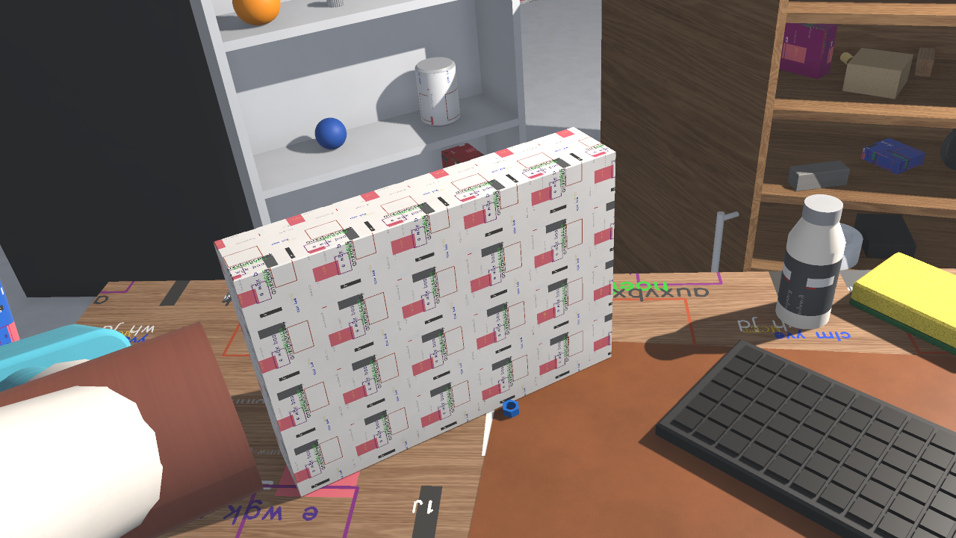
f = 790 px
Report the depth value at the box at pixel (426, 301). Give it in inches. 22.0 inches
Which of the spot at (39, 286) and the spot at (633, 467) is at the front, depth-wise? The spot at (633, 467)
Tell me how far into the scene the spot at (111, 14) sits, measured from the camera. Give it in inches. 62.8 inches
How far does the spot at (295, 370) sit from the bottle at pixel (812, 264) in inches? 17.0 inches
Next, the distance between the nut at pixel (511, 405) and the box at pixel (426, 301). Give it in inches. 5.6 inches
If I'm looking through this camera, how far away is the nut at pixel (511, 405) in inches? 25.5 inches
